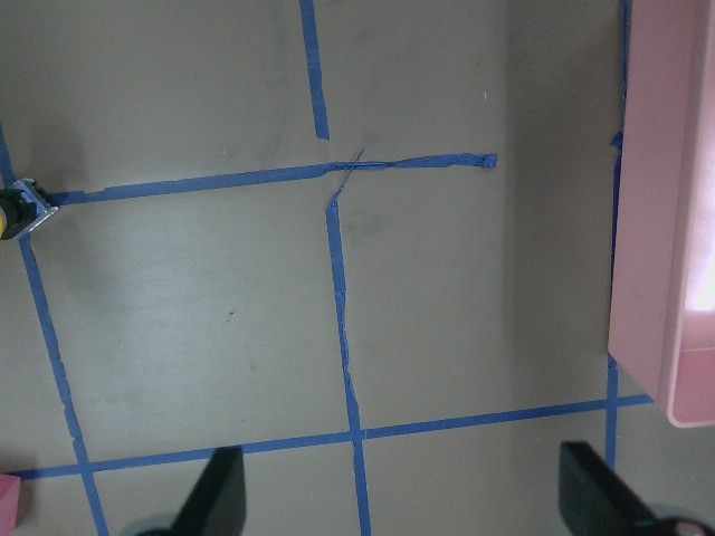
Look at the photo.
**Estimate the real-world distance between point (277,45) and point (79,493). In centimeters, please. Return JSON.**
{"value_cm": 42}

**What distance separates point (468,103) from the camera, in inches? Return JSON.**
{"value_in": 16}

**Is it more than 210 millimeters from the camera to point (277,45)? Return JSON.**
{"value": true}

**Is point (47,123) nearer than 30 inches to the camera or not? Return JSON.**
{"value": true}

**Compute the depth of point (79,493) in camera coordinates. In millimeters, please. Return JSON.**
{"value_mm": 465}

